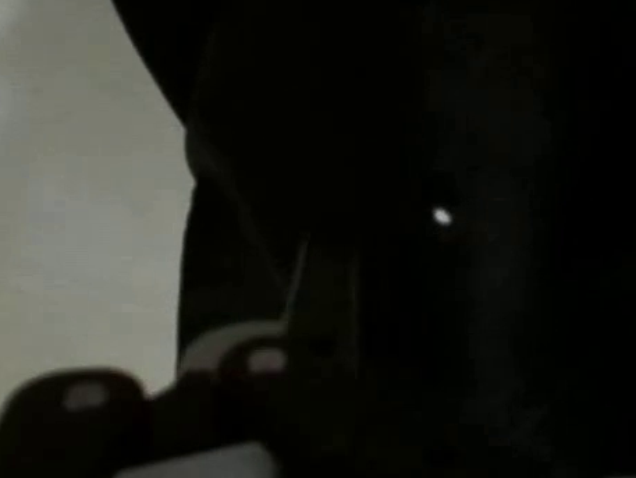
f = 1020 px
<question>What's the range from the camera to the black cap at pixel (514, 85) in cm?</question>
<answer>17.8</answer>
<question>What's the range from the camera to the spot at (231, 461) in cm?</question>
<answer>11.6</answer>
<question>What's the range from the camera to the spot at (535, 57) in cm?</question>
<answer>18.1</answer>
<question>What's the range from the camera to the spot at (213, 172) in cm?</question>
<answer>21.3</answer>
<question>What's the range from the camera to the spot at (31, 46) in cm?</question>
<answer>73.8</answer>
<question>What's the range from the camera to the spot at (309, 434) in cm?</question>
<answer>10.2</answer>
